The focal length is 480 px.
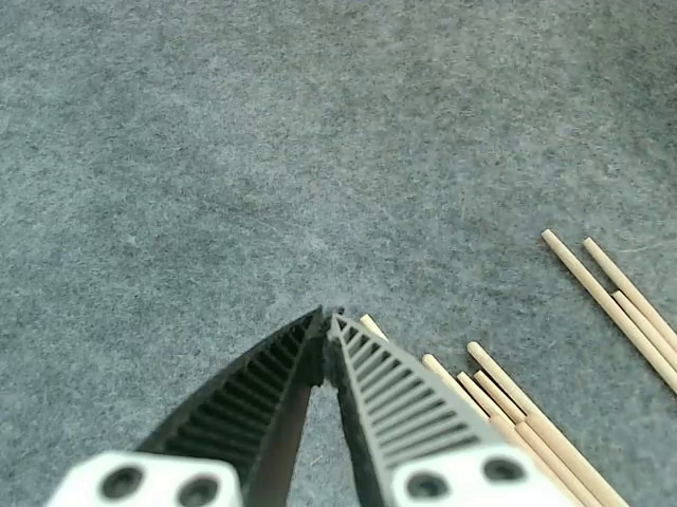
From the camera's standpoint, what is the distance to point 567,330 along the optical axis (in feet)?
0.693

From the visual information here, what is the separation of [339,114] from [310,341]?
6.47 inches

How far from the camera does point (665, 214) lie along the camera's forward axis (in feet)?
0.754

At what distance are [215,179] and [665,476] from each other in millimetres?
236

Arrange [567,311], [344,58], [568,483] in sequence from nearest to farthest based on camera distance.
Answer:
[568,483] → [567,311] → [344,58]

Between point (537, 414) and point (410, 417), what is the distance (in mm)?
133

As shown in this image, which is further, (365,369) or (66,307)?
(66,307)

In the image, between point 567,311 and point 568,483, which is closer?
point 568,483

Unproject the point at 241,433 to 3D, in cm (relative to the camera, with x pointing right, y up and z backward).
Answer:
(-1.7, -3.2, -8.5)

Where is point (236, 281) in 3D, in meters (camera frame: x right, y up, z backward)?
(-0.047, -0.013, -0.220)

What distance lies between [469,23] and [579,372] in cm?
19.5

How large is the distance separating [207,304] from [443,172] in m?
0.130

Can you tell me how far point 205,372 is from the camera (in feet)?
0.679

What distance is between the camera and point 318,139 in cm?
24.6

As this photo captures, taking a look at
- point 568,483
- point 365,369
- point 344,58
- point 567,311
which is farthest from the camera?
point 344,58

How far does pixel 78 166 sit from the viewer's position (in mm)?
243

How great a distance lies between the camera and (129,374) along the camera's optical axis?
20.7 cm

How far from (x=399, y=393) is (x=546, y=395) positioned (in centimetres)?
13.7

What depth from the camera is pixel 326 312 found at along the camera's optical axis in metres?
0.204

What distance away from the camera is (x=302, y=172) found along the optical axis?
0.785 ft

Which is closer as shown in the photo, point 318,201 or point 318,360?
point 318,360

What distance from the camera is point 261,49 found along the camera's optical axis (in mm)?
267

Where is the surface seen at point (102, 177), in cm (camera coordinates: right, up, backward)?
(-11.8, 3.7, -24.0)
